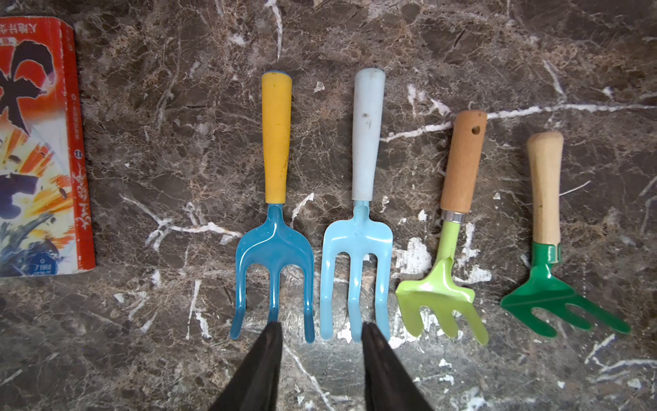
### How far forward along the tool axis does the light blue fork at pixel <359, 237> sit relative to the gripper's fingertips? (in centimetres) Round it.
11

### Check: the light blue fork at pixel <359, 237> lies to the left of the end effector? (yes/no)
No.

